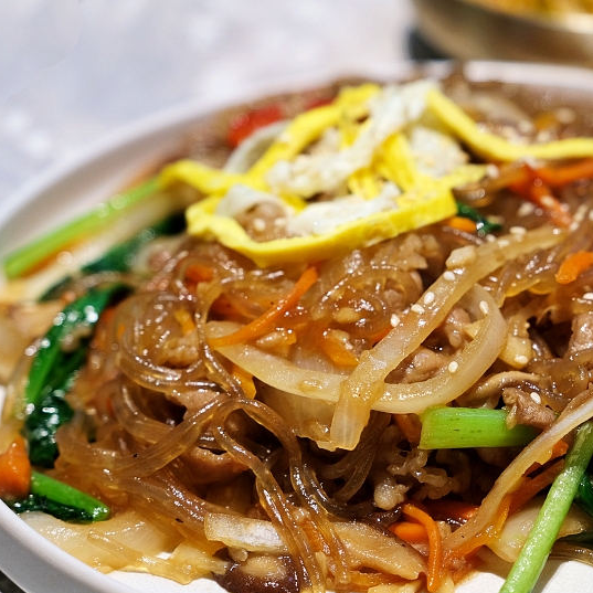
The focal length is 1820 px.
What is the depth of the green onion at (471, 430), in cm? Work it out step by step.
Opposite edges: (421, 433), (538, 430)
True size ≈ 2.5 cm
Size in pixels = √((538 - 421)² + (433 - 430)²) = 117 px
Distance from the camera = focal length × true size / size in pixels = 1820 × 2.5 / 117 = 38.9 cm
